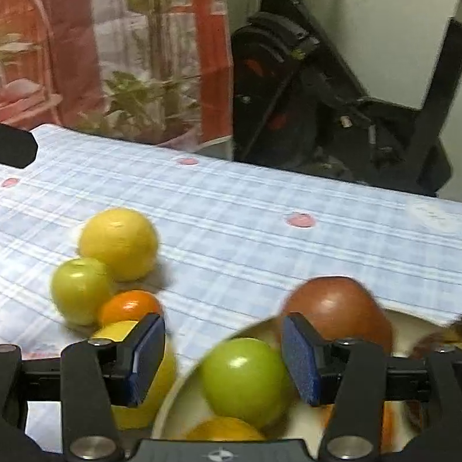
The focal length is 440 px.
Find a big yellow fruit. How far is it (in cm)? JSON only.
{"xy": [119, 243], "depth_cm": 30.2}
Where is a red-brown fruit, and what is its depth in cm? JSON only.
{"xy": [341, 310], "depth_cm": 21.0}
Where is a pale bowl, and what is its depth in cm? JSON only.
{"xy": [174, 399], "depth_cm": 21.1}
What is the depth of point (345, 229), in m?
0.378
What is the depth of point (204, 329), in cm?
28.8
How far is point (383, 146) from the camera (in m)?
1.008
